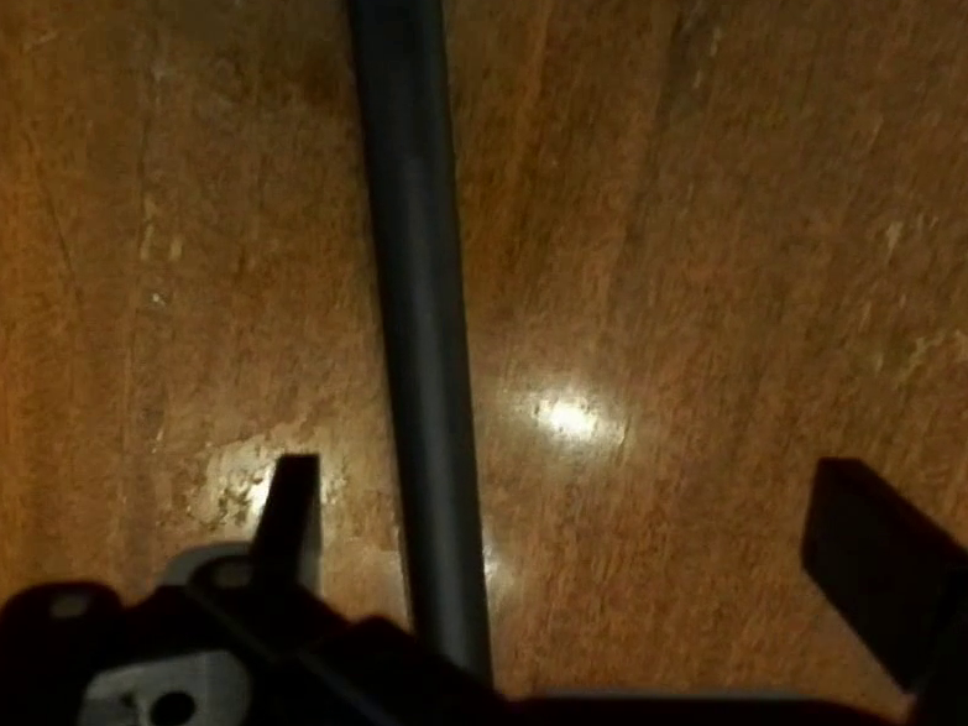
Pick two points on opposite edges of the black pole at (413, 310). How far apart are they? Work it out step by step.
True span ≈ 2.3 cm
Opposite edges: (383, 313), (463, 307)
Span in the image = √((463 − 383)² + (313 − 307)²) = 80 px
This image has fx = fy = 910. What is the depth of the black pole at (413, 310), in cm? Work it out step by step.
Depth = focal length × true span ÷ span in the image = 910 × 2.3 ÷ 80 = 26.2 cm
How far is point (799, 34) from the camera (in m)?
0.27
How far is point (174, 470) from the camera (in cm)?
29.0
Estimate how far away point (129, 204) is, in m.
0.26
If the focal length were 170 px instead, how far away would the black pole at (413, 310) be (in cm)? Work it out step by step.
Depth = focal length × true span ÷ span in the image = 170 × 2.3 ÷ 80 = 4.9 cm
